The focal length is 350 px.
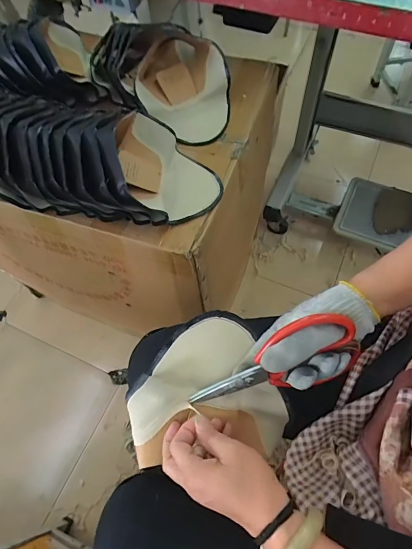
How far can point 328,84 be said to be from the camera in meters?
1.584

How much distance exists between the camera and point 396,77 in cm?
157.0

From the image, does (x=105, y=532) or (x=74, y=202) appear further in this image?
(x=74, y=202)

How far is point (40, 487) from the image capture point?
943 millimetres

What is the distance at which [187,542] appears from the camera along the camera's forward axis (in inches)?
12.88

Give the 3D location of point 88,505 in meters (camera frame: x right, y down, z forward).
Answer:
(-0.308, 0.604, 0.917)

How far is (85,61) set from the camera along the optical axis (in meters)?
0.770

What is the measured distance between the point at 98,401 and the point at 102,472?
185mm

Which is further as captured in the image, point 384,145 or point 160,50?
point 384,145

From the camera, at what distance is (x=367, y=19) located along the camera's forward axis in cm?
57.1

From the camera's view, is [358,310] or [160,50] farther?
[160,50]

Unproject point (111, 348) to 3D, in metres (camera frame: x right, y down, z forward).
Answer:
(-0.299, 0.233, 1.105)

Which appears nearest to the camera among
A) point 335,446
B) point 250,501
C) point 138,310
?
point 250,501

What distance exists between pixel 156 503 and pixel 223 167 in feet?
1.615

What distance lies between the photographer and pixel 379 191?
3.860ft

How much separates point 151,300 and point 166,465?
0.407m

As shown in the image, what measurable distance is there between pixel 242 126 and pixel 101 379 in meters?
0.806

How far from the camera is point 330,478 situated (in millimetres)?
371

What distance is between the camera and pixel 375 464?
0.337 meters

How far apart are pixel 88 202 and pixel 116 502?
14.85 inches

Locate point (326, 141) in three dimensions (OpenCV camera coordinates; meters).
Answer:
(0.447, -0.492, 1.296)

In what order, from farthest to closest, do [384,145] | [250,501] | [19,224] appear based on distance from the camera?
[384,145] → [19,224] → [250,501]

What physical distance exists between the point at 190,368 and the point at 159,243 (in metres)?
0.217
